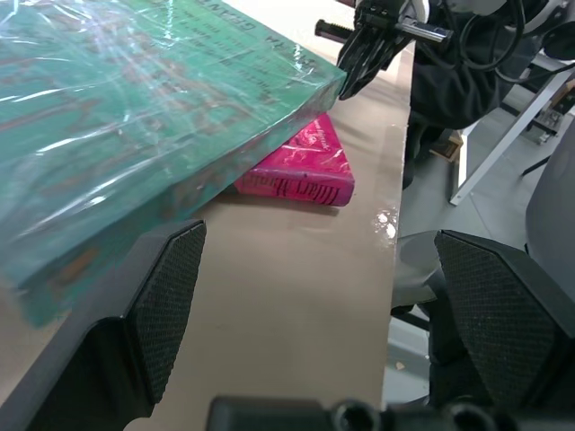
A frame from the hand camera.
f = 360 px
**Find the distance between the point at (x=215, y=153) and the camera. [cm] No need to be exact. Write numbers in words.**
sixteen centimetres

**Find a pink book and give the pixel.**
(x=301, y=171)

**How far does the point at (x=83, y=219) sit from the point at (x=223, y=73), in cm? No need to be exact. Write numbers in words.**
thirteen centimetres

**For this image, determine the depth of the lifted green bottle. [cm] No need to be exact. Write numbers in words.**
not in frame

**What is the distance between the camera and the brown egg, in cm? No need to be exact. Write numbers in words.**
not in the image

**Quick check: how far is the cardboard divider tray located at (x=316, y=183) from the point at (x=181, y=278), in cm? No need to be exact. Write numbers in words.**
not found

